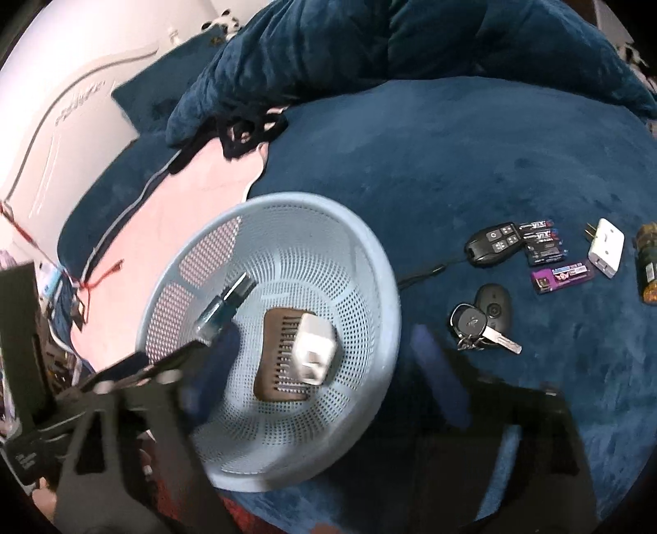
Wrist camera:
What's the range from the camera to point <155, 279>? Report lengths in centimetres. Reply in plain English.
35.4 centimetres or so.
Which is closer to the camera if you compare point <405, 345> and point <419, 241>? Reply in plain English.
Point <405, 345>, by the look of it.
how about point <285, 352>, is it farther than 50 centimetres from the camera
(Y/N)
N
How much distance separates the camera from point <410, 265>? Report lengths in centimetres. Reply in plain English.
Roughly 22.9 centimetres.
